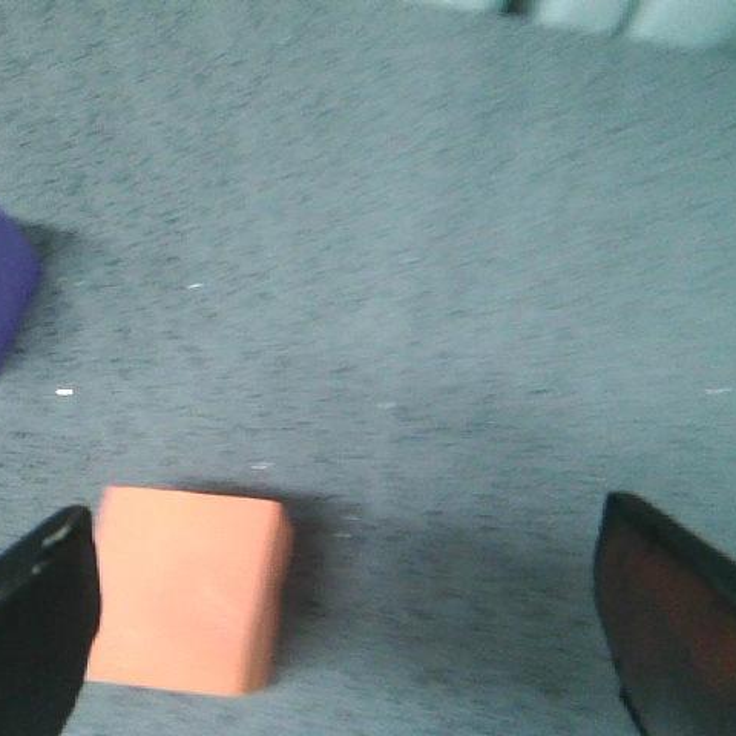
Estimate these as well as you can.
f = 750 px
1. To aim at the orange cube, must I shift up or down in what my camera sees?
down
